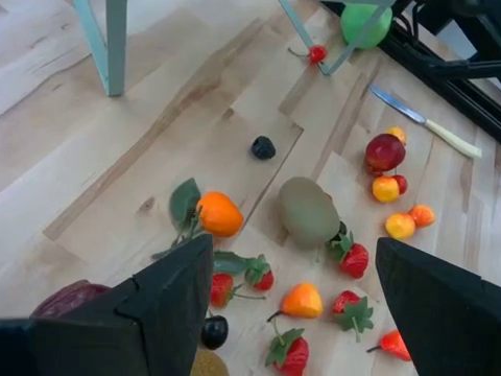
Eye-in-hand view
**Would a robot that believes the orange fruit seen at (222,218) is further right than the green fruit seen at (308,213) in this view be mistaken?**
yes

**Passing an item from the spot of the orange fruit seen at (222,218) to the spot of the green fruit seen at (308,213), which image direction does it move: right or left?**
right

